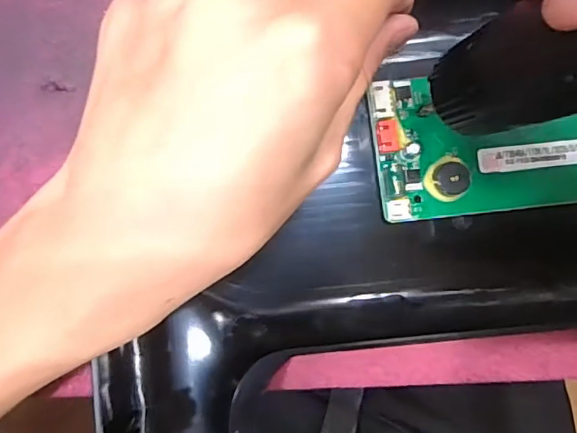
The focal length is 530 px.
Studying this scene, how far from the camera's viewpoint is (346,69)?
123 mm

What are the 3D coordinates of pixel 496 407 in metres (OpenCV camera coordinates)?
(0.149, 0.137, 0.407)

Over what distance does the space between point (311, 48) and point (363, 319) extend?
140mm

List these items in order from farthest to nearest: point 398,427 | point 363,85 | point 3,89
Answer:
point 398,427, point 3,89, point 363,85

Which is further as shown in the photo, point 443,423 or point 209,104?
point 443,423

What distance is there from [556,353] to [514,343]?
18mm

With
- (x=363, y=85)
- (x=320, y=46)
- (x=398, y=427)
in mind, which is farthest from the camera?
(x=398, y=427)

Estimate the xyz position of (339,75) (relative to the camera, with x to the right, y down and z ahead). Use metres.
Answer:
(0.012, -0.033, 0.122)

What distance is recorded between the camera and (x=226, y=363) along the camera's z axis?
215mm

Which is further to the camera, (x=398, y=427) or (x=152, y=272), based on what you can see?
(x=398, y=427)

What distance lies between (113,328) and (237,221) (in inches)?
1.97

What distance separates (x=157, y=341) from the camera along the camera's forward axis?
214 mm

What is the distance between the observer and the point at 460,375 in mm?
235

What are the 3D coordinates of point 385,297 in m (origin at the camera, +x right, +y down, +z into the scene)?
(0.040, 0.034, 0.230)

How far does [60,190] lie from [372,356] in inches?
5.70

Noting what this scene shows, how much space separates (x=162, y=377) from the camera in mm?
214

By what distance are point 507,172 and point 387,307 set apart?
0.248 ft

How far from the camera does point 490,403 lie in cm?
40.7

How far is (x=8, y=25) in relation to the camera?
22.3 cm

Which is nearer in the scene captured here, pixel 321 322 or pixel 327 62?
pixel 327 62

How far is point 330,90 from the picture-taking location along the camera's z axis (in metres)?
0.122

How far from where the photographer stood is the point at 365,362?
0.229 metres

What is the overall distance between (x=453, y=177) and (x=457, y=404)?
24.6 cm
